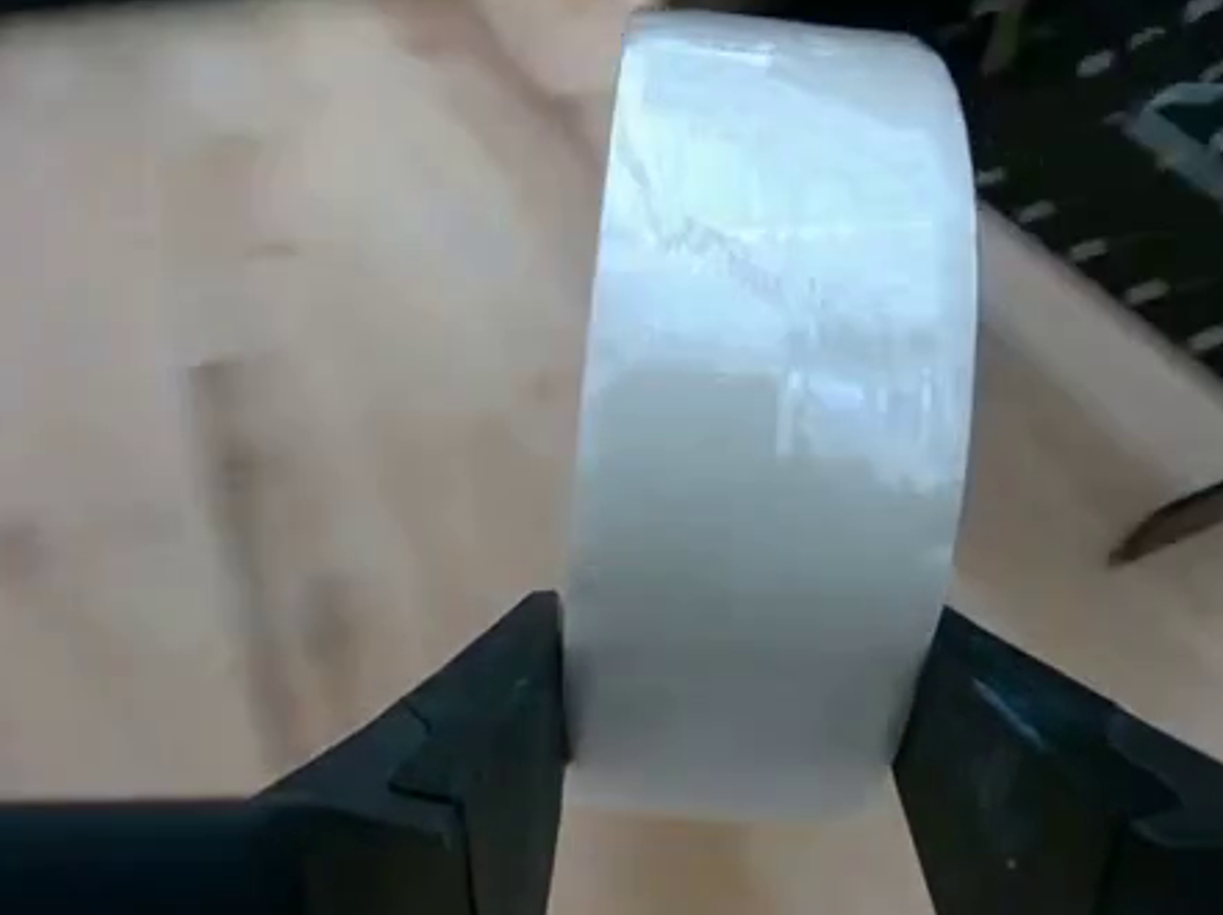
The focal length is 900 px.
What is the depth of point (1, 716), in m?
0.206
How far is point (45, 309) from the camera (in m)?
0.311
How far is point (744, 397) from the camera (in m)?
0.082
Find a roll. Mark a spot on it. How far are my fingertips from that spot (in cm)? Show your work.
Where the fingertips would meet: at (732, 623), depth ≈ 10.9 cm
Roll: at (783, 325), depth ≈ 8.3 cm
Forward = object depth - fingertip depth = 8.3 - 10.9 = -2.6 cm
Right of the fingertips ≈ 0.2 cm
Down from the fingertips ≈ -3.2 cm
Distance = √(forward² + right² + down²) = √((-2.6)² + 0.2² + (-3.2)²) = 4.1 cm
